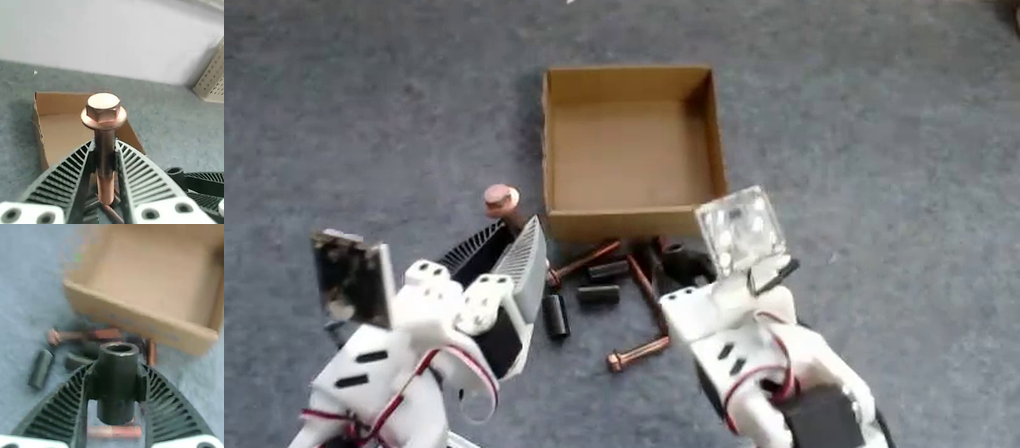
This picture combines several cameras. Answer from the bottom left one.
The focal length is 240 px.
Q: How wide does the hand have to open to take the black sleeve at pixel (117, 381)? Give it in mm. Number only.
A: 18
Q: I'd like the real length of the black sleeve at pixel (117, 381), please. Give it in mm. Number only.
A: 38
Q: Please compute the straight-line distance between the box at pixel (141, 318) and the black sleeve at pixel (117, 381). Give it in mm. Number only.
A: 128
